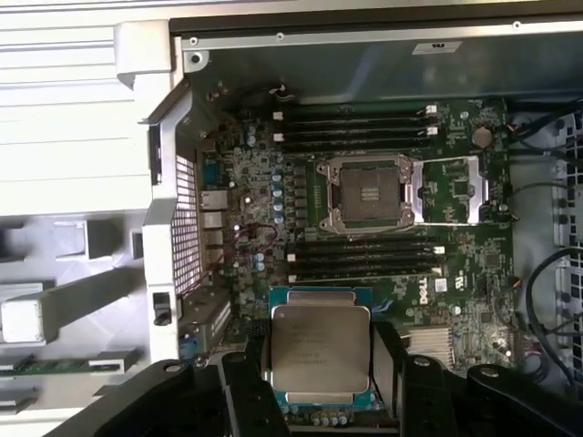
the cpu at (x=320, y=350) distance to camera ... 15.5 centimeters
farther target (the point at (x=383, y=394), the point at (x=63, y=138)) ... the point at (x=63, y=138)
the point at (x=229, y=205) depth value ... 34.5 centimeters
the point at (x=522, y=264) observed depth ... 37.5 centimeters
